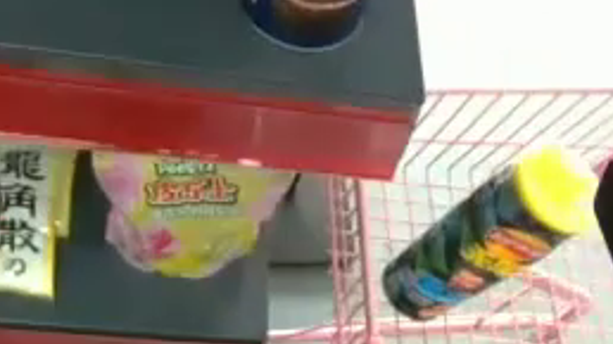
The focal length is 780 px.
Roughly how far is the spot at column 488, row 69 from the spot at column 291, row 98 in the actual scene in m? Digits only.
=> 1.509
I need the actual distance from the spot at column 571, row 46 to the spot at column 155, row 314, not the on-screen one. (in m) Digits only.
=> 1.479
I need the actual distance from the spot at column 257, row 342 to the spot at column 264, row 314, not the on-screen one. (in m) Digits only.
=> 0.030
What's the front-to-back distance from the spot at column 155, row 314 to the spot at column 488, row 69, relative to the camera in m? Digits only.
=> 1.080
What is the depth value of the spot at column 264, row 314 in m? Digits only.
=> 0.770
